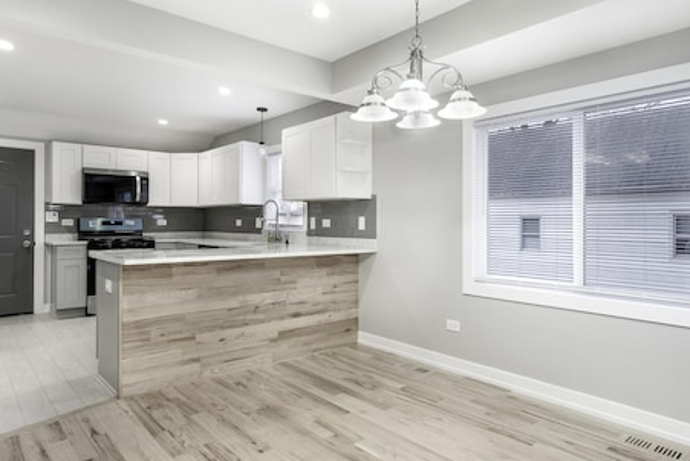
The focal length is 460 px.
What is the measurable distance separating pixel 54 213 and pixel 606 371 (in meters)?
6.66

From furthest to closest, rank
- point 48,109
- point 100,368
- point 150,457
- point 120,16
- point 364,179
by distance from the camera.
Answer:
point 48,109 → point 364,179 → point 100,368 → point 120,16 → point 150,457

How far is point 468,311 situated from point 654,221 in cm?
151

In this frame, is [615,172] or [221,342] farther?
[221,342]

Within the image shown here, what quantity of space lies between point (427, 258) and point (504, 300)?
82cm

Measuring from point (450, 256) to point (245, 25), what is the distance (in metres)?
2.41

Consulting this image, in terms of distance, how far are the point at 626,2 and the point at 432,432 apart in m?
2.60

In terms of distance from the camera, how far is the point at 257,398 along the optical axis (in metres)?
3.28

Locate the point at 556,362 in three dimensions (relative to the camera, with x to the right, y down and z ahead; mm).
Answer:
(1485, 922, 3133)

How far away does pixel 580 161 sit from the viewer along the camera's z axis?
122 inches

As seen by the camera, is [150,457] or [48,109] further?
[48,109]

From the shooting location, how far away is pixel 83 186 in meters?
6.28

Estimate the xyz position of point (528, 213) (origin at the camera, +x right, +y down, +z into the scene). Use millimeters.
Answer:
(1414, -129, 3426)

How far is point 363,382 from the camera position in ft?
11.8

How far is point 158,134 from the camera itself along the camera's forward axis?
7102 millimetres

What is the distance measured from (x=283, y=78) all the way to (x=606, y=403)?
3358mm

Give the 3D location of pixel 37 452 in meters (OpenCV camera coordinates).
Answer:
(-1.62, 1.17, 2.57)

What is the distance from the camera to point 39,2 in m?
2.79

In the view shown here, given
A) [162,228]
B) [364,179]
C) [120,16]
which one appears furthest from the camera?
[162,228]

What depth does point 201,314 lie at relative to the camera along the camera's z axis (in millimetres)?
3671

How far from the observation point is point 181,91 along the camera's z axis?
196 inches

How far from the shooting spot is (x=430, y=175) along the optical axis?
13.1 ft

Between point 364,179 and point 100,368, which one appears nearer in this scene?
point 100,368
